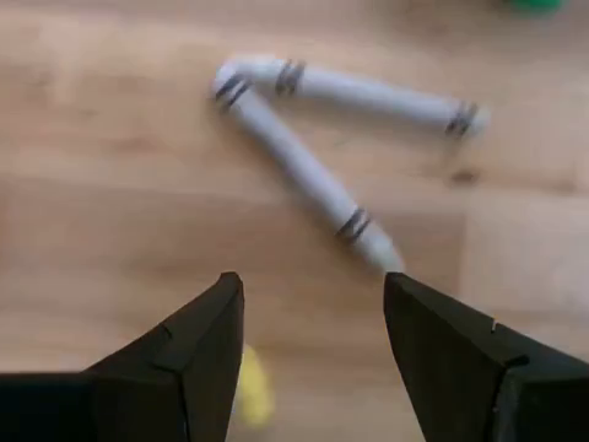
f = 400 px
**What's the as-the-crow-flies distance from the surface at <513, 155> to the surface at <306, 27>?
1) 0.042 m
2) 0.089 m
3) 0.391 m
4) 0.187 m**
2

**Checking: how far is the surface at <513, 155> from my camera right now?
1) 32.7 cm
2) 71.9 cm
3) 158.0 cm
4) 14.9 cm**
4

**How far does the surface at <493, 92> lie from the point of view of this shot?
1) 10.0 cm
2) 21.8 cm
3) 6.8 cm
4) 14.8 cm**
4

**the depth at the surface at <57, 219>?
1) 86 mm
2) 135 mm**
2

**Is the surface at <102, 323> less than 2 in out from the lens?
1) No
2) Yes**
1

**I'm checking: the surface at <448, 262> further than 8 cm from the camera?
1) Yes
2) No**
1

